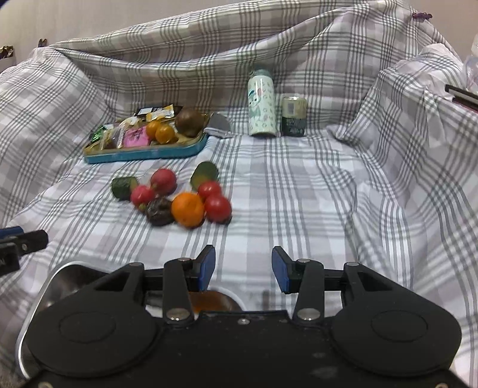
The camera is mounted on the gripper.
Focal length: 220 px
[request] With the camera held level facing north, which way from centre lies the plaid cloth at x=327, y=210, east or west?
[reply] east
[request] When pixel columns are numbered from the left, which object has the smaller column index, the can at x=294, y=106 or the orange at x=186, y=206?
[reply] the orange
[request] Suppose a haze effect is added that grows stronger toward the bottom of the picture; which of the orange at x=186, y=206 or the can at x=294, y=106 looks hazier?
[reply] the orange
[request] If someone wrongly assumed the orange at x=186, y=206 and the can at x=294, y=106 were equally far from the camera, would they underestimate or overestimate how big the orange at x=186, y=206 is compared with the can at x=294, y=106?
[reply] overestimate
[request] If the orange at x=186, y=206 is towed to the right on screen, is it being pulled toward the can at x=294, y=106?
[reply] yes
